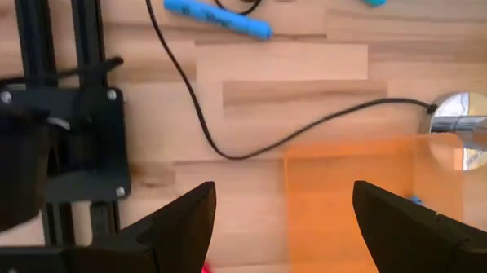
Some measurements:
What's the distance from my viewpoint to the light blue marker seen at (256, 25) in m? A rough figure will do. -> 0.29 meters.
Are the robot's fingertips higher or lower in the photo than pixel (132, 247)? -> Higher.
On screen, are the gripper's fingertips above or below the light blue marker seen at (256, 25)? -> Below.
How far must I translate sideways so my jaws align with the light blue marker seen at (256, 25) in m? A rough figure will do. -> 0.02 meters to the left.
